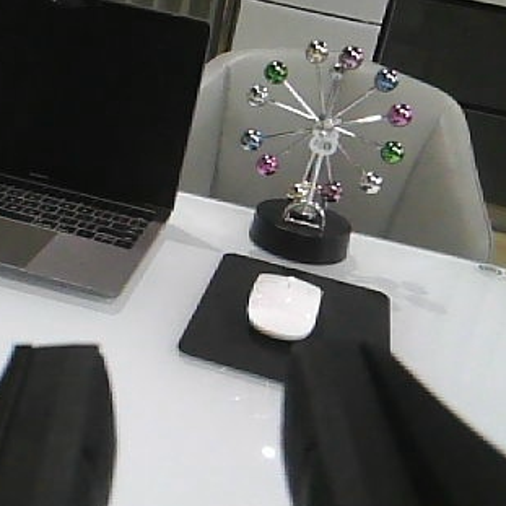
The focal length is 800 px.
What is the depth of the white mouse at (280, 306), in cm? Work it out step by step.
Actual span ≈ 5.5 cm
Opposite edges: (250, 299), (316, 315)
Span in pixels = sqrt((316 - 250)^2 + (315 - 299)^2) = 68 px
Depth = focal length * actual span / span in pixels = 800 * 5.5 / 68 = 64.7 cm
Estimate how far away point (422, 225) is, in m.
0.989
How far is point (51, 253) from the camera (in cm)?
70.9
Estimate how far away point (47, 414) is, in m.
0.096
